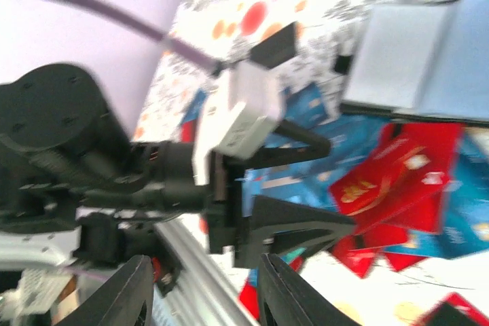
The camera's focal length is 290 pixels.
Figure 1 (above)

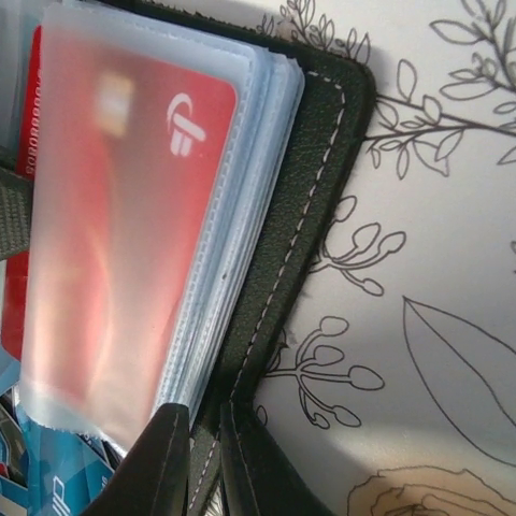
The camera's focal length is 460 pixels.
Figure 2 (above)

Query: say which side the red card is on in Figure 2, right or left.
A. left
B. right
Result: A
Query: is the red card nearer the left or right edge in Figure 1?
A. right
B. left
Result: A
